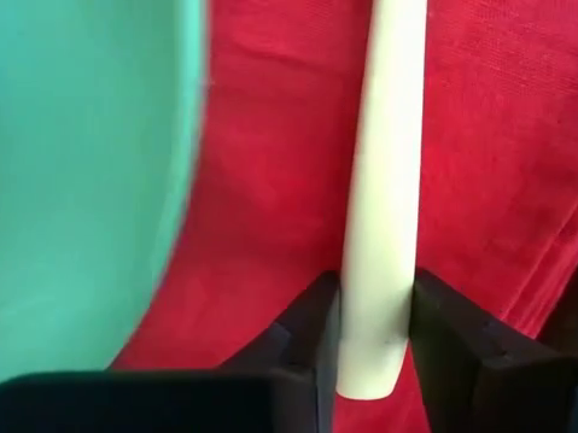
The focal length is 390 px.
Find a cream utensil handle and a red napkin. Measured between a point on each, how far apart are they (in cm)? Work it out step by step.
Cream utensil handle: pixel (380, 158), depth ≈ 9.2 cm
Red napkin: pixel (483, 145), depth ≈ 10.1 cm
Gap in the image plane ≈ 2.8 cm
Depth gap = 10.1 - 9.2 = 0.9 cm
Distance = √(gap in the image plane² + depth gap²) = √(2.8² + 0.9²) = 2.9 cm
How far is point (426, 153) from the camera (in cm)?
10.3
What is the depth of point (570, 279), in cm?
11.4
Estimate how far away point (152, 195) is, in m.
0.106
